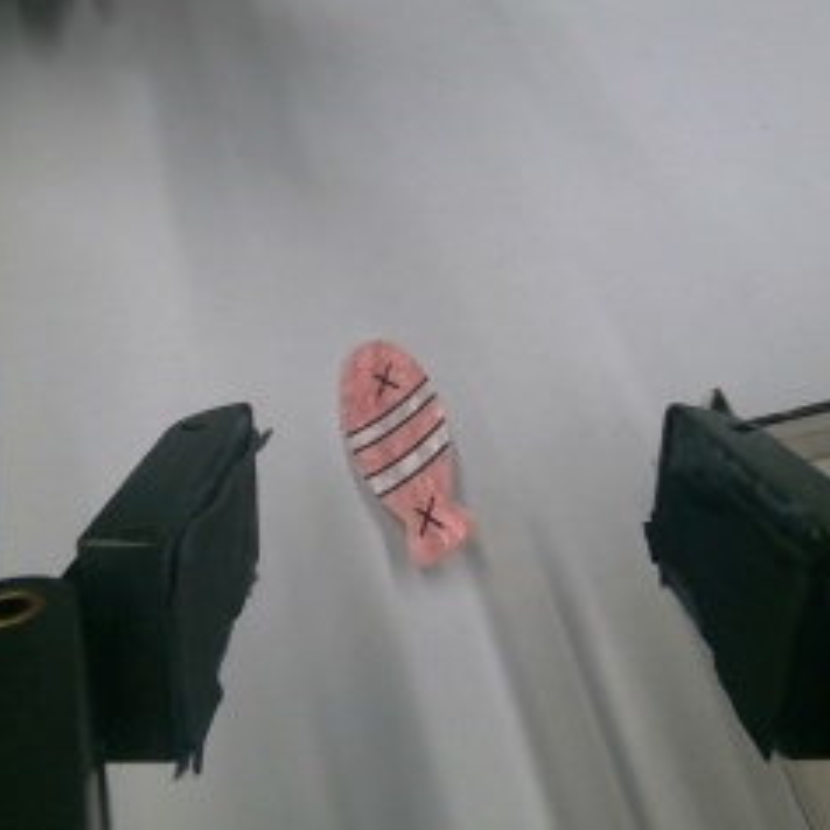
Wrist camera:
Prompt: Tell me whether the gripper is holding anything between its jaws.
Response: No, the gripper's jaws are open and not holding anything.

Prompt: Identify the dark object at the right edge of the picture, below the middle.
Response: It is one of the gripper's jaws.

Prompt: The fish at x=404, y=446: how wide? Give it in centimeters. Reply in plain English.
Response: I'd estimate 2.2 cm.

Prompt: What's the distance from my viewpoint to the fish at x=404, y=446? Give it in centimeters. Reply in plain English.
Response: I'd estimate 16.8 cm.

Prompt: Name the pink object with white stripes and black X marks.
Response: It is a toy fish.

